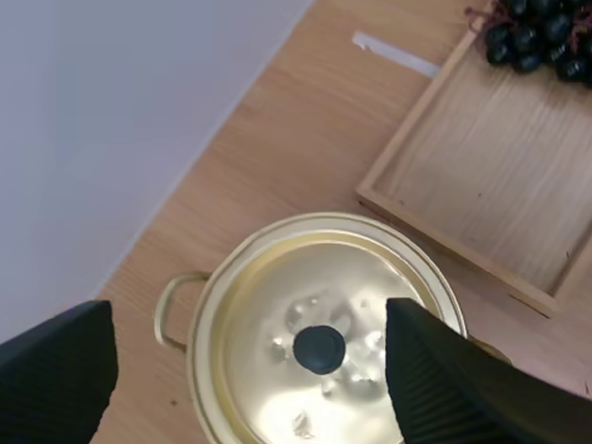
> So how far away from us is the point at (579, 208) in this picture (inches)? Reply in plain English.
Estimated at 14 inches.
> I'm trying to tell which is farther from the camera, the point at (320, 391) or the point at (225, 86). Reply in plain English.
That would be the point at (225, 86).
> what depth is the point at (278, 42) at
Report lengths in inches. Reply in plain English.
17 inches or so.
